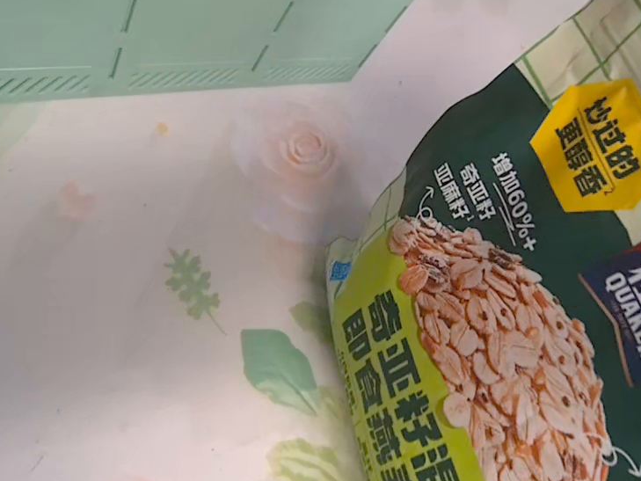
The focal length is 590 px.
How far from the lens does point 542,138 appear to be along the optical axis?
7.69 inches

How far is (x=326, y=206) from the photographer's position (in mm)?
358

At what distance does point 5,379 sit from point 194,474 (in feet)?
0.28

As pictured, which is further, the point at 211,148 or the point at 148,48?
the point at 211,148

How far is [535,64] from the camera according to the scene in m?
0.20

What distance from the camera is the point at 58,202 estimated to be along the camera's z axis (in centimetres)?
29.4

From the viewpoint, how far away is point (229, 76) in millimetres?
345

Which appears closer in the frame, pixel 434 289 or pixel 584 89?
pixel 584 89

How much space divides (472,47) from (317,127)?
0.613ft

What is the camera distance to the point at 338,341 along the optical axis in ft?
0.97

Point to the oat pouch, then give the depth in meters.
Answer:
(531, 332), 0.200 meters

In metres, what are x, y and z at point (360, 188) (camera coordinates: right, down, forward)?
(0.026, -0.031, 0.374)

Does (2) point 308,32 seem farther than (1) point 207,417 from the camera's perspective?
Yes

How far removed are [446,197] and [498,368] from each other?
0.201ft

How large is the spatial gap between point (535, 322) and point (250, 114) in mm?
217

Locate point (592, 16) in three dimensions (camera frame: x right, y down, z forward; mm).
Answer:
(91, -70, 181)

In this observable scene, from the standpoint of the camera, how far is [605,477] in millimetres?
184

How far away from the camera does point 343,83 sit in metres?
0.40
